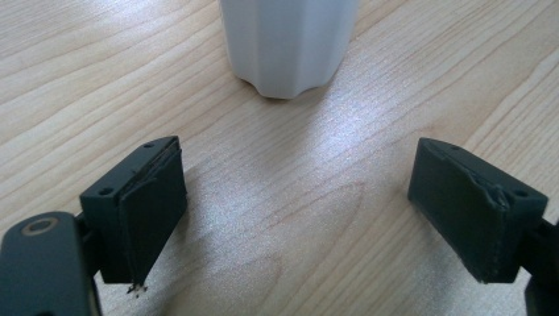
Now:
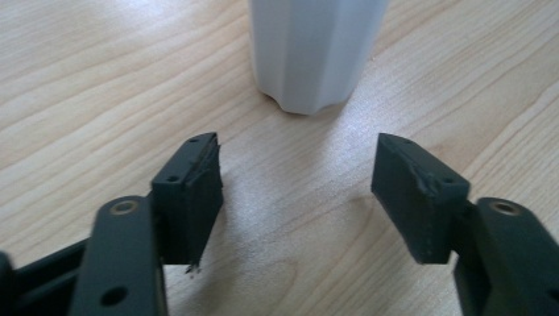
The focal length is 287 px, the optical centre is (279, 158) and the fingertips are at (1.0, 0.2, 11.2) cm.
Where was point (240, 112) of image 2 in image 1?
[215, 99]
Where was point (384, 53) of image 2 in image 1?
[368, 32]
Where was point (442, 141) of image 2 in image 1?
[433, 121]
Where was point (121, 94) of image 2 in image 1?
[86, 86]
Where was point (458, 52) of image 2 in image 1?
[446, 28]
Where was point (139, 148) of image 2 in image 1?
[105, 142]
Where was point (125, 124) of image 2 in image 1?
[90, 118]
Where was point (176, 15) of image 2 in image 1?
[144, 2]
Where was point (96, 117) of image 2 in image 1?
[58, 112]
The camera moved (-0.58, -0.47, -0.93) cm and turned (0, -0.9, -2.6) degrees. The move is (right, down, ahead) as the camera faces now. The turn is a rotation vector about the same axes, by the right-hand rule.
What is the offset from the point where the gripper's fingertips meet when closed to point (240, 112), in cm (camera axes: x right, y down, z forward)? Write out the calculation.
In image 1: (215, 99)
Lens distortion: small
Corrected for the turn = (215, 99) rotated by (0, 0.9, 2.6) degrees = (222, 96)
Parallax in x = 222 - 240 = -18 px
Pixels from centre = 222 - 279 = -57 px
Depth = (focal length · move right - pixels from centre · move ahead) / parallax = (287 · (-0.58) - (-57) · (-0.93)) / (-18) = (-166.46 - 53.01) / (-18) = -219.47 / (-18) = 12.2 cm
Right of the camera = (x - centre x) · depth / focal length = (240 - 279) · 12.2 / 287 = -1.7 cm
Down from the camera = (y - centre y) · depth / focal length = (112 - 158) · 12.2 / 287 = -2.0 cm
From the fingertips = (right, down, depth) - fingertips = (-1.7, -2.0, 12.2) - (1.0, 0.2, 11.2) = (-2.7, -2.2, 1.0) cm
Would the fingertips close on that exact spot? no
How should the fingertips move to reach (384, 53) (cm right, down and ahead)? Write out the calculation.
In image 1: (368, 32)
Lens distortion: small
Corrected for the turn = (368, 32) rotated by (0, 0.9, 2.6) degrees = (379, 36)
Parallax in y = 36 - 53 = -17 px
Pixels from centre = 36 - 158 = -122 px
Depth = (focal length · move down - pixels from centre · move ahead) / parallax = (287 · (-0.47) - (-122) · (-0.93)) / (-17) = (-134.89 - 113.46) / (-17) = -248.35 / (-17) = 14.6 cm
Right of the camera = (x - centre x) · depth / focal length = (384 - 279) · 14.6 / 287 = 5.3 cm
Down from the camera = (y - centre y) · depth / focal length = (53 - 158) · 14.6 / 287 = -5.3 cm
From the fingertips = (right, down, depth) - fingertips = (5.3, -5.3, 14.6) - (1.0, 0.2, 11.2) = (4.3, -5.5, 3.4) cm
Would the fingertips close on that exact spot? no
